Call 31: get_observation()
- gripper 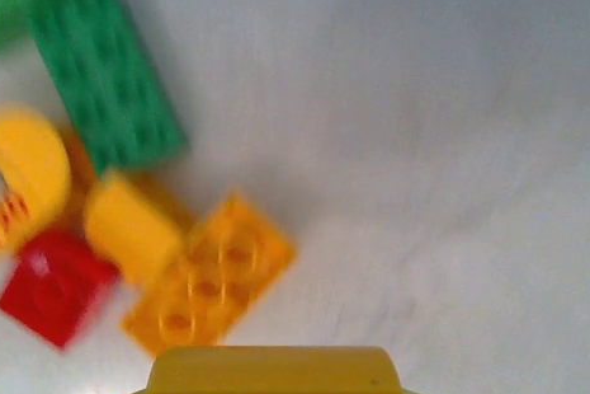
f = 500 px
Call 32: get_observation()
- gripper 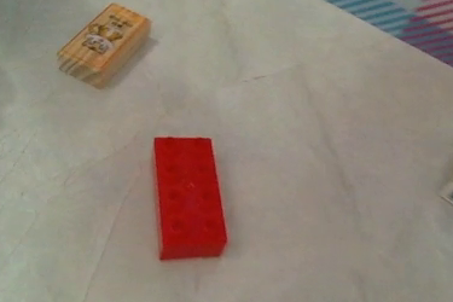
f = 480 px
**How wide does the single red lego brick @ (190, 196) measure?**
About 31 mm across.

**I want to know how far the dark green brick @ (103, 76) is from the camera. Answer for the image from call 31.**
Somewhere near 171 mm.

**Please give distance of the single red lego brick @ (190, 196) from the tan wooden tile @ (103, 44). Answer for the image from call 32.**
About 119 mm apart.

